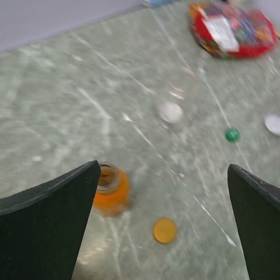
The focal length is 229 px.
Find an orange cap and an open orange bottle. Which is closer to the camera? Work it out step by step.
Orange cap: pixel (164, 230), depth: about 37.1 cm
Open orange bottle: pixel (109, 190), depth: about 29.7 cm
Compare the depths: 29.7 < 37.1
Answer: open orange bottle
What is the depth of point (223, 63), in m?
0.595
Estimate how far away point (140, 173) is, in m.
0.418
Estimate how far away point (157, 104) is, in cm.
49.7
